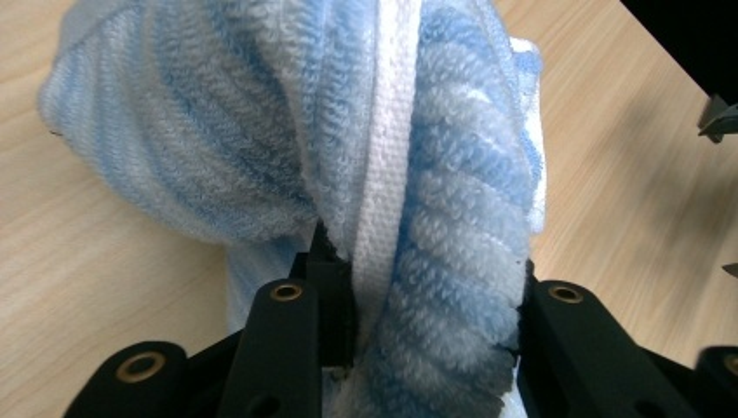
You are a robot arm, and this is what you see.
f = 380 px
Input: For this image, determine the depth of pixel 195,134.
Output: 0.086 m
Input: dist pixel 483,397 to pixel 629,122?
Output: 0.278 m
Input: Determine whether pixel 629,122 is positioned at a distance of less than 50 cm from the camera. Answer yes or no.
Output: yes
